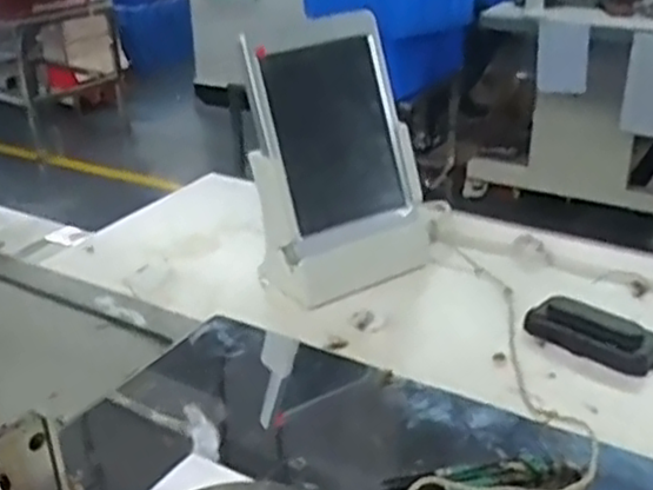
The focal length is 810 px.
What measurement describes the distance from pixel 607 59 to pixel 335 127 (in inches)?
75.64

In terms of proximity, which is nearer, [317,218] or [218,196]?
[317,218]

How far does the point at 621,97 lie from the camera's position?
243.9 centimetres

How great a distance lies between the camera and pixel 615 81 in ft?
8.068

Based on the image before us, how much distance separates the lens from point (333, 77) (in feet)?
2.474

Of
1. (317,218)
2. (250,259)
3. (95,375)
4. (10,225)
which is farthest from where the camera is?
(10,225)

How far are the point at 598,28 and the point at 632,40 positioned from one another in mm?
103

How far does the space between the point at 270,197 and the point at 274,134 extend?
0.186 ft

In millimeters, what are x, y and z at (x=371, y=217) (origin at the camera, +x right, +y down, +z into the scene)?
(43, -27, 782)

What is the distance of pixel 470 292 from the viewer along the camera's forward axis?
777 millimetres

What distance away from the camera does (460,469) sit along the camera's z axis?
52.8 cm

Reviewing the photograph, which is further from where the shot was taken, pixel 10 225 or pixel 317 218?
pixel 10 225

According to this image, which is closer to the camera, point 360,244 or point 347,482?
point 347,482

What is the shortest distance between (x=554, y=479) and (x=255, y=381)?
0.752 ft

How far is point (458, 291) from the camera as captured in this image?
77.9 cm

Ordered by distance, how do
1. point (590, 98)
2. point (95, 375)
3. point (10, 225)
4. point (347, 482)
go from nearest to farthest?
point (347, 482) → point (95, 375) → point (10, 225) → point (590, 98)

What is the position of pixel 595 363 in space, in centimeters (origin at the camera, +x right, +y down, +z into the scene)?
(21.8, 9.6, 66.1)

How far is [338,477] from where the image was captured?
526mm

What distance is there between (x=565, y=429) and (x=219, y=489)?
24.0 centimetres

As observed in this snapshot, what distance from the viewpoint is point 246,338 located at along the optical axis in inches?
26.55

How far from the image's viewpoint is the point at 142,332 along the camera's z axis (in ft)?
2.312

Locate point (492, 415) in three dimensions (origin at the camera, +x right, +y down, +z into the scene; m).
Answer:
(0.118, 0.121, 0.580)

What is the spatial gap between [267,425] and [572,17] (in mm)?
2181
